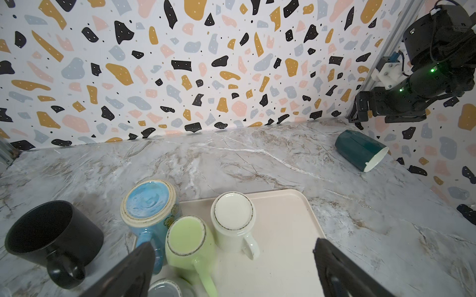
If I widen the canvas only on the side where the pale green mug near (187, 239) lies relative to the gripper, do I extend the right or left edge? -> Left
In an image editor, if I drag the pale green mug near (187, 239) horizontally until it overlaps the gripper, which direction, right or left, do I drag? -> Right
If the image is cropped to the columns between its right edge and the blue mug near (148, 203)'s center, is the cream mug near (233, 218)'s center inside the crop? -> Yes
